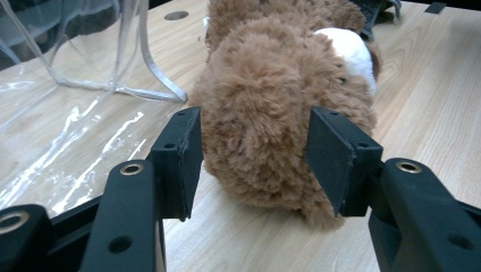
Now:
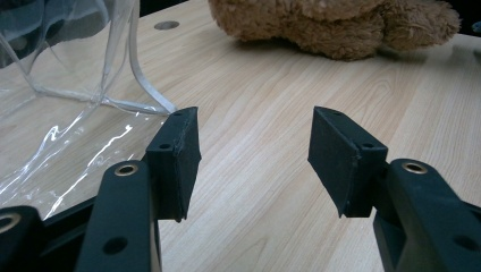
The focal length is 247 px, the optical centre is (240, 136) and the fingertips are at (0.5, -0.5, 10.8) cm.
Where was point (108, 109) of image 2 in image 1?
[123, 96]
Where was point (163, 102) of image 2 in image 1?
[174, 89]
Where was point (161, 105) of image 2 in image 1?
[172, 92]
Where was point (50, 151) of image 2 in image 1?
[71, 136]
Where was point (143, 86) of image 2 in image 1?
[155, 74]
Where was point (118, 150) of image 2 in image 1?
[133, 133]
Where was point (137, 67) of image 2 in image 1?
[149, 57]
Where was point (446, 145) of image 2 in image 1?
[452, 123]
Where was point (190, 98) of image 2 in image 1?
[199, 84]
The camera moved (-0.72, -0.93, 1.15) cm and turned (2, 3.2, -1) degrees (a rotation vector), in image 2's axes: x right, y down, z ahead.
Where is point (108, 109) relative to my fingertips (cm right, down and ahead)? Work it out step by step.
Match in image 1: (123, 96)
Lens distortion: small
Without the rotation = (123, 96) rotated by (-2, -3.2, 1) degrees = (107, 102)
Parallax in y = 102 − 109 = -7 px, too small to triangulate
Estimated depth ≈ 29.0 cm
Right of the camera ≈ -15.7 cm
Down from the camera ≈ -3.2 cm
From the fingertips = (right, down, depth) − fingertips = (-15.7, -3.2, 29.0) − (0.5, -0.5, 10.8) = (-16.2, -2.7, 18.2) cm
Between the fingers? no
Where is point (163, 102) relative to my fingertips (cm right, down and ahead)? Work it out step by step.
Match in image 1: (174, 89)
Lens distortion: small
Without the rotation = (174, 89) rotated by (-2, -3.2, 1) degrees = (160, 96)
Parallax in y = 96 − 102 = -6 px, too small to triangulate
Estimated depth ≈ 27.0 cm
Right of the camera = (x − centre x) × depth ÷ focal length = (163 − 240) × 27.0 ÷ 247 = -8.4 cm
Down from the camera = (y − centre y) × depth ÷ focal length = (102 − 136) × 27.0 ÷ 247 = -3.7 cm
From the fingertips = (right, down, depth) − fingertips = (-8.4, -3.7, 27.0) − (0.5, -0.5, 10.8) = (-8.9, -3.2, 16.2) cm
Between the fingers? no
